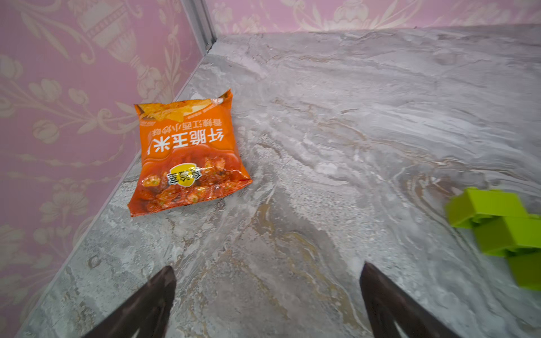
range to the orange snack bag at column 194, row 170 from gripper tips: 13.2 cm
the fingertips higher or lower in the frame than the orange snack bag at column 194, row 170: lower
